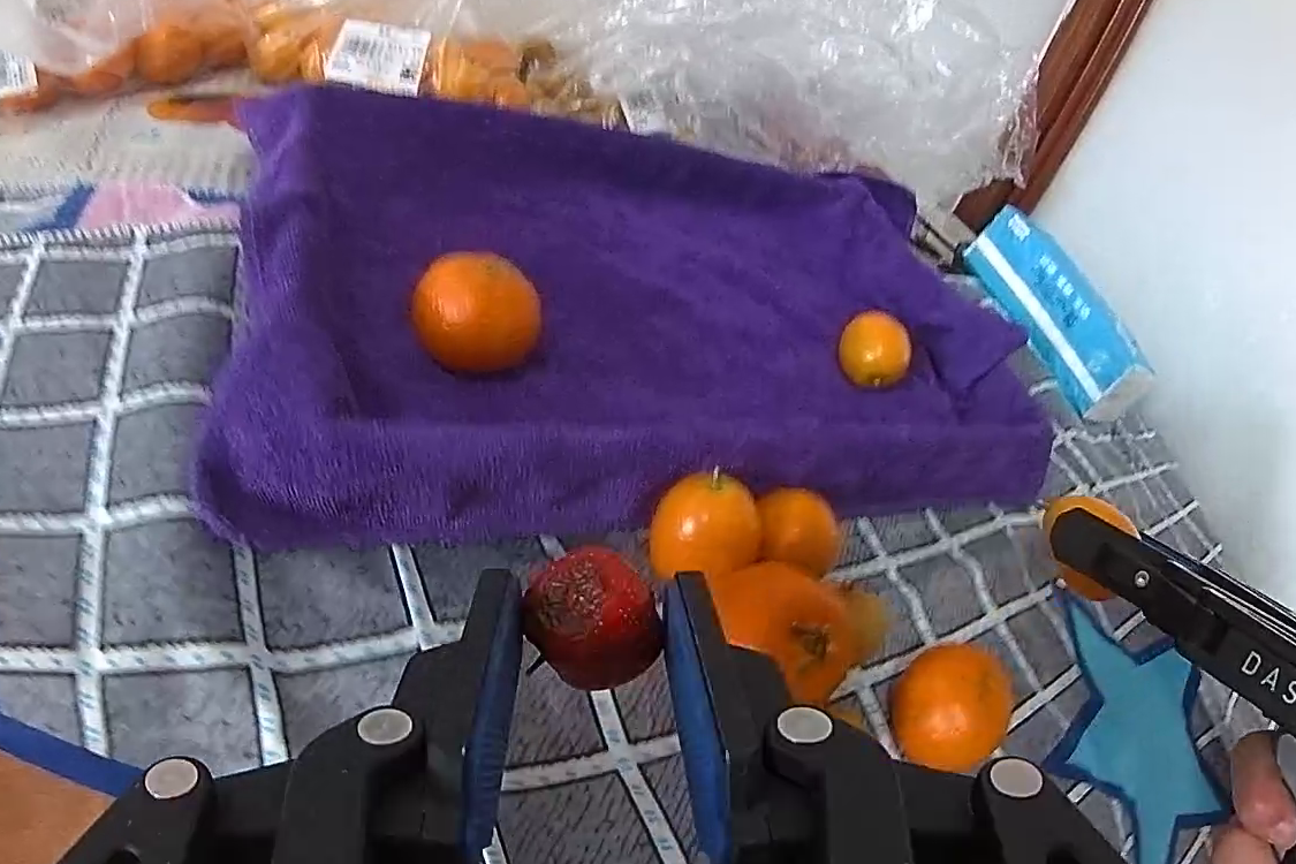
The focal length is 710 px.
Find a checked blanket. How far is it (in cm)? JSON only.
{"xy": [25, 396], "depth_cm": 15.9}
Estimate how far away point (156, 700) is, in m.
0.124
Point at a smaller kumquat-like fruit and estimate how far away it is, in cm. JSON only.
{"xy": [873, 349], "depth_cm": 29.6}
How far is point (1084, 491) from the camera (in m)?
0.313
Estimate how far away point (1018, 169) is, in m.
0.518
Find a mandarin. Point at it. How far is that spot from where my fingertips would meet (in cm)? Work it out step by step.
Where the fingertips would meet: at (590, 597), depth: about 13.1 cm
Mandarin: at (477, 312), depth: about 20.9 cm
Ahead = object depth - fingertip depth = 20.9 - 13.1 = 7.8 cm
Right of the fingertips: about -3.4 cm
Down from the fingertips: about -6.5 cm
Total distance = sqrt(ahead^2 + right^2 + down^2) = sqrt(7.8^2 + (-3.4)^2 + (-6.5)^2) = 10.7 cm
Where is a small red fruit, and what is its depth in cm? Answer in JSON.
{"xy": [590, 618], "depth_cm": 10.7}
